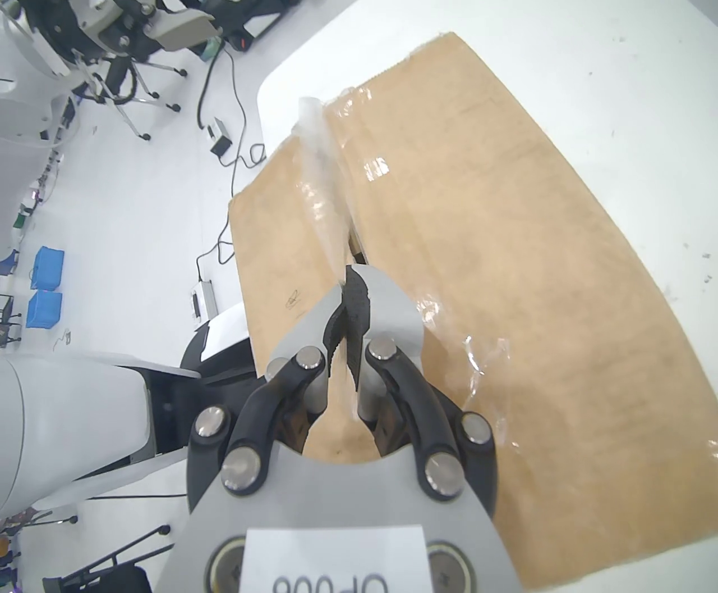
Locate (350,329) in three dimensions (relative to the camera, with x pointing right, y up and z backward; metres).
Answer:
(0.002, -0.017, -0.113)

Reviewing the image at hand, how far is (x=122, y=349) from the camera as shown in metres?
1.868

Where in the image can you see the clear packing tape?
[317,168]

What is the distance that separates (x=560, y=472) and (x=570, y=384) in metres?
0.039

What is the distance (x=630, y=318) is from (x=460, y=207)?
0.317 feet

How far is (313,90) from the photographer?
0.471 metres

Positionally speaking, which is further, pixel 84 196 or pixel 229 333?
pixel 84 196

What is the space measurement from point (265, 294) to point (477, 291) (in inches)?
6.07

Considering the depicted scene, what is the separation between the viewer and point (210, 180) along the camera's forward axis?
1.661 metres

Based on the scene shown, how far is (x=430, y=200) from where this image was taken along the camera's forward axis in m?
0.165

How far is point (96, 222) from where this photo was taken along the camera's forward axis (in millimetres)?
2440

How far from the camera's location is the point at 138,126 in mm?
2330

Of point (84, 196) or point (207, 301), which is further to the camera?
point (84, 196)

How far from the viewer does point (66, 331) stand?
2.373 metres

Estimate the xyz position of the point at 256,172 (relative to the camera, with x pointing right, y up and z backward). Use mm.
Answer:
(-492, 635, -1452)

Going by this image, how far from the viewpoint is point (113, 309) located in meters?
2.010

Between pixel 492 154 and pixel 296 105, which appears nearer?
pixel 492 154

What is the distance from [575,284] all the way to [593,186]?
8.21 inches
